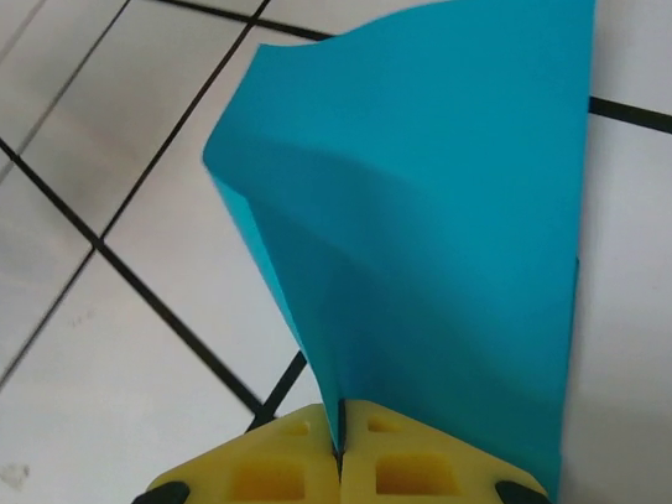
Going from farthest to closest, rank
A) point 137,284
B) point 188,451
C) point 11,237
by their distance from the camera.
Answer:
point 11,237 > point 137,284 > point 188,451

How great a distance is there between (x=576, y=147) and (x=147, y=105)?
16.0 centimetres

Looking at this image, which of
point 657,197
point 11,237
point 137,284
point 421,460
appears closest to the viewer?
point 421,460

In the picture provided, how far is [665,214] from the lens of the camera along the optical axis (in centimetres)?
9.3

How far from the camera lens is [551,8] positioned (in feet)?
0.37

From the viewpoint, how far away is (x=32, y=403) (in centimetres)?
16.1

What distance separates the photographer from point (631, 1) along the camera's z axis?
0.11 m

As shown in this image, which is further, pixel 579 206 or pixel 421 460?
pixel 579 206

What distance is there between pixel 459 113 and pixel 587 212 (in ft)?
0.12

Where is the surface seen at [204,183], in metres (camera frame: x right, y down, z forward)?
(-0.043, -0.022, 0.159)

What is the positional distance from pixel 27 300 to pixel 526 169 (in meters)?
0.18

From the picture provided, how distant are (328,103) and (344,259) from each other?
4.6 centimetres

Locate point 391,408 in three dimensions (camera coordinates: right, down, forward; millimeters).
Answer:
(12, 33, 102)

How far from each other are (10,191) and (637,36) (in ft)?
0.81

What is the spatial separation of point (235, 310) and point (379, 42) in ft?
0.27

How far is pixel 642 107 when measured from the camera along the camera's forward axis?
0.10 meters

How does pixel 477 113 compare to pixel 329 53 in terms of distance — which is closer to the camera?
pixel 477 113

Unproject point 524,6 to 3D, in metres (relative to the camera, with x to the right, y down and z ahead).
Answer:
(0.045, -0.059, 0.117)

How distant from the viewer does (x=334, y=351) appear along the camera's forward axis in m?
0.11

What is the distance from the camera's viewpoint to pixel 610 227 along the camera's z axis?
97 mm

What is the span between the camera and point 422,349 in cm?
10.3

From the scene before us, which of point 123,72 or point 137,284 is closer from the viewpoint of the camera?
point 137,284

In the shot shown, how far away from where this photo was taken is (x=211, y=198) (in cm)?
15.6
